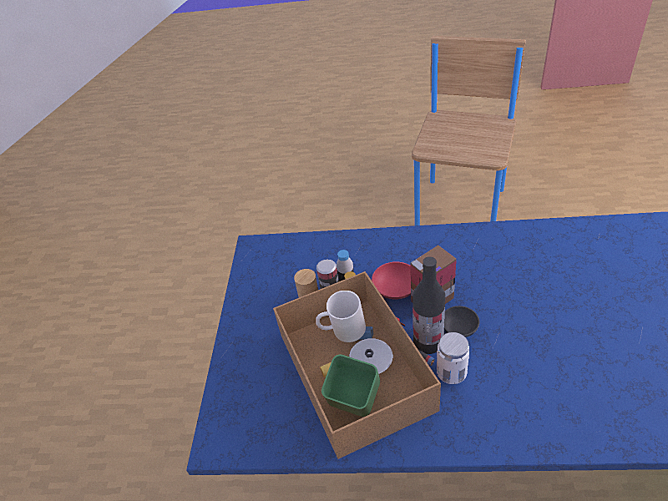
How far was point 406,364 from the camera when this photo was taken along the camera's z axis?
139.9 cm

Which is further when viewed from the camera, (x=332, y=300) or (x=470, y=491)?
(x=470, y=491)

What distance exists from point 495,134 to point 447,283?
143.8cm

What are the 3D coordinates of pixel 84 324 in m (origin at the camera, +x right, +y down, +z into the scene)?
(-1.210, 0.359, 2.716)

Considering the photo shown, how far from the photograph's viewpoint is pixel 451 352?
4.169 feet

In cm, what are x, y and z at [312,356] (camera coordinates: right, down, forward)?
(-5.5, 27.5, 144.5)

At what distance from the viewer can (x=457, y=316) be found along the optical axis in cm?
147.9

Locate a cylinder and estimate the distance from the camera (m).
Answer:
(306, 282), 1.515 m

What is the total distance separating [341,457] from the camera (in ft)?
4.10

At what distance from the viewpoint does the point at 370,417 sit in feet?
3.89

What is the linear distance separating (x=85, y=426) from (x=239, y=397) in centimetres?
127.8

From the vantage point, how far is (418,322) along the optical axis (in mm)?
1343

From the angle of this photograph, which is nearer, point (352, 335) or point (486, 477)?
point (352, 335)

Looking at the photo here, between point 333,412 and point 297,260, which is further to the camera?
point 297,260

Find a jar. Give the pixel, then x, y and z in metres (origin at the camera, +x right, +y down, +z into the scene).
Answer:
(452,357), at (0.270, 0.244, 1.270)

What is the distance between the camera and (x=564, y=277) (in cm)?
154.3

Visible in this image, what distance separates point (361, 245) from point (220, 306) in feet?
3.94

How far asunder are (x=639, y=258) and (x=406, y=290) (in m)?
0.66

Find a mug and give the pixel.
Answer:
[343,309]

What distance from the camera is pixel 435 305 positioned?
1284 millimetres

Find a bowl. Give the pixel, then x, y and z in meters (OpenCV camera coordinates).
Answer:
(393, 280), at (0.171, 0.085, 1.598)
